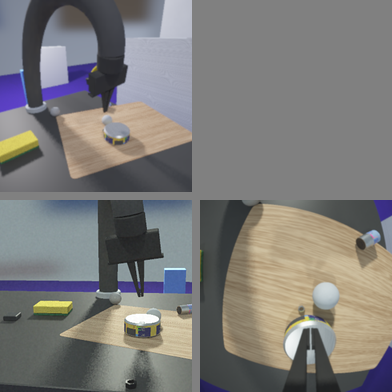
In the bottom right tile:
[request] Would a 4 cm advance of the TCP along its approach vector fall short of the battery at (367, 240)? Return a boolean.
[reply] True
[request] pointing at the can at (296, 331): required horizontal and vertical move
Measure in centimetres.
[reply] left 1.8, down 3.2
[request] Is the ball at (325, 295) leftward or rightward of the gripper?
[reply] right
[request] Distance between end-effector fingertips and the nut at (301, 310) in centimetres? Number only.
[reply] 7.3
